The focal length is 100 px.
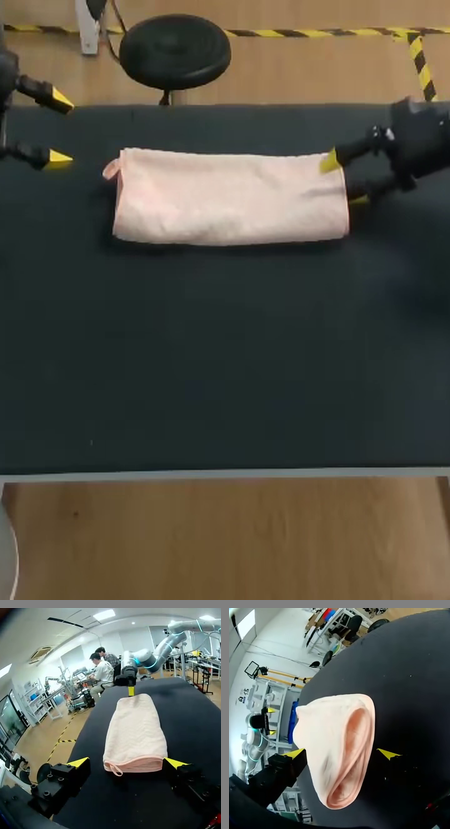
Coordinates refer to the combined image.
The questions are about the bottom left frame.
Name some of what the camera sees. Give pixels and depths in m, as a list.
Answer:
- towel (135, 732): 0.298 m

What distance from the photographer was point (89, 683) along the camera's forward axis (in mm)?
3113

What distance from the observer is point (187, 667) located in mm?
2875

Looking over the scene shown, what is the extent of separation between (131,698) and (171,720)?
0.726ft

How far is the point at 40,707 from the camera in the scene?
11.306ft

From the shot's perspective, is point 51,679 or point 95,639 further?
point 95,639

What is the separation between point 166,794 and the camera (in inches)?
5.71

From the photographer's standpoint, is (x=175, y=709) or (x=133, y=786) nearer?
(x=133, y=786)

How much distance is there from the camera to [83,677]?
2299 millimetres

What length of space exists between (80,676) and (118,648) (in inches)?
111.47

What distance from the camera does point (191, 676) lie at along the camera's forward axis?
7.765 ft

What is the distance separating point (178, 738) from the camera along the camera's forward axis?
25.1 cm

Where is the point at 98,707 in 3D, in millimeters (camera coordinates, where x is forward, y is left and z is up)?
(607, 74, 67)

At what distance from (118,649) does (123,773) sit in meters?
4.87

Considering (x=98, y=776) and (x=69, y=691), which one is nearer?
(x=98, y=776)

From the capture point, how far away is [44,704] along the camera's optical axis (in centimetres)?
274.1

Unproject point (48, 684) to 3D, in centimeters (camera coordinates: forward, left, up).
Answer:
(216.8, 167.5, 91.1)

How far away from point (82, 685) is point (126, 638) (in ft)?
10.11
